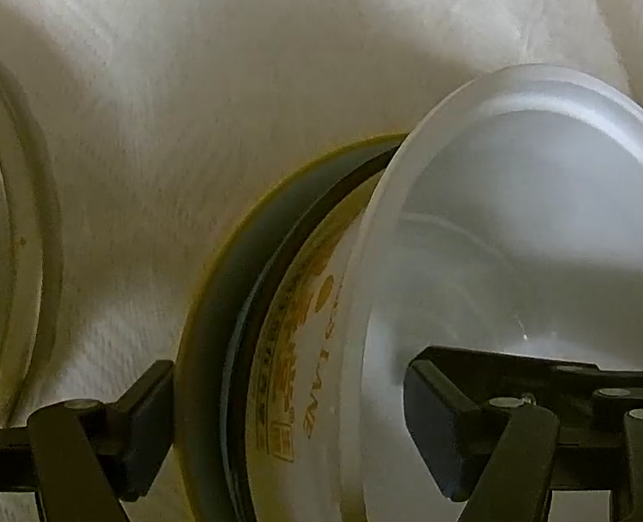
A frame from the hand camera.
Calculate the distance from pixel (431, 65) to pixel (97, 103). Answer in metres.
About 0.141 metres, straight-line.
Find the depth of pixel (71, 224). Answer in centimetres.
Approximately 20.3 centimetres.
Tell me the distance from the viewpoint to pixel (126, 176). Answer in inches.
Roughly 8.4 inches.
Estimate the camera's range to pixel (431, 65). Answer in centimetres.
Roughly 26.6 centimetres.
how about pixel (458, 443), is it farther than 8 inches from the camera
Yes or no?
No
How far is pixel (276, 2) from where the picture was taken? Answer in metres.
0.245 metres or so.
